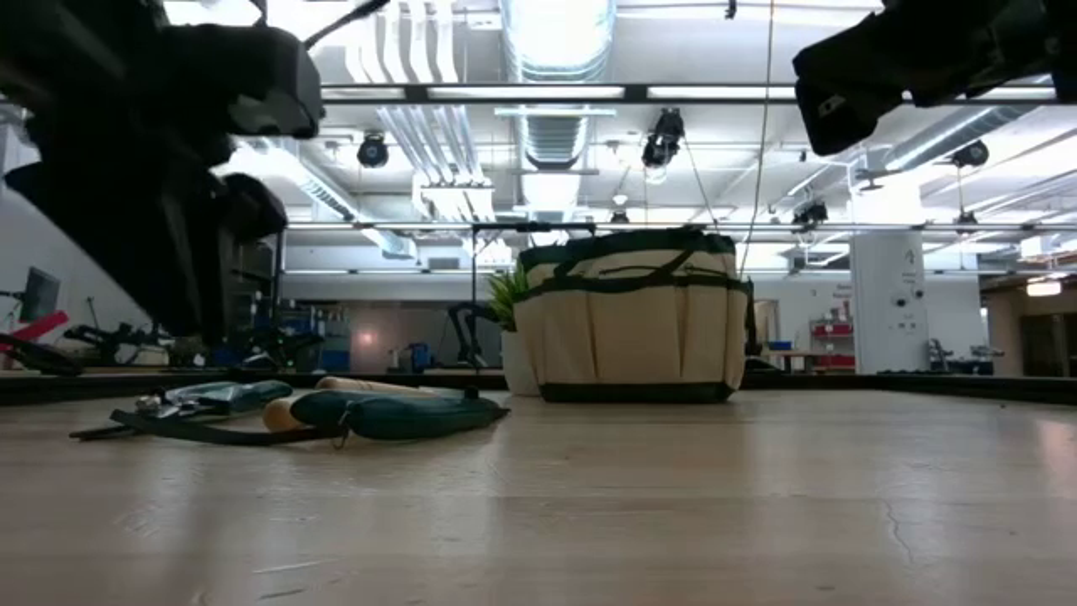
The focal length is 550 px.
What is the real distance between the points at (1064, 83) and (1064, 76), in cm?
0.4
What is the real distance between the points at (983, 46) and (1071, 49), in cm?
8.6
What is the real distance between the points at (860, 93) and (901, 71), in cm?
2.4
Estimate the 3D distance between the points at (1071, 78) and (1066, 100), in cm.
1.3
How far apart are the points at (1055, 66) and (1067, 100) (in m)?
0.041
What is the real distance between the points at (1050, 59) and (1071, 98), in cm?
5.4
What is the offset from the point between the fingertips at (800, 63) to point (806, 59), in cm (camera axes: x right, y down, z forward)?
0.1, 0.0, -0.5
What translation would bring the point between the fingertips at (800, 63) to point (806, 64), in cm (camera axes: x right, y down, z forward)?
0.1, 0.3, -0.5
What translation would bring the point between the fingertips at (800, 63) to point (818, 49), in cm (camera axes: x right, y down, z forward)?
0.8, -0.5, -0.5
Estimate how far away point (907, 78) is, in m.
0.298
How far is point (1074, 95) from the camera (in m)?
0.352
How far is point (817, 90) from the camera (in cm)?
40.8
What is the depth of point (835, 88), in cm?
31.3
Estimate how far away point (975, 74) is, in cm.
30.7
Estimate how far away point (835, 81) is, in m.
0.307
